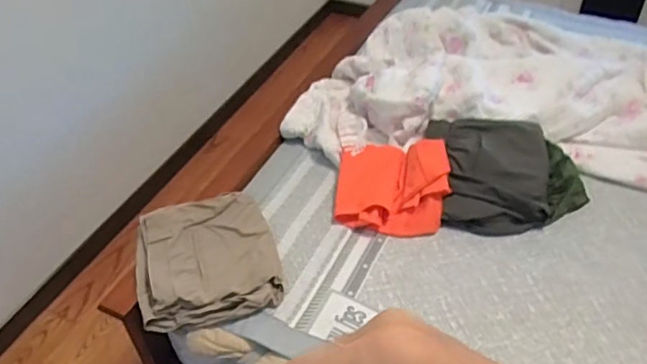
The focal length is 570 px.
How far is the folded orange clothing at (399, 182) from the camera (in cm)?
125.2
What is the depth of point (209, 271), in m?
1.092
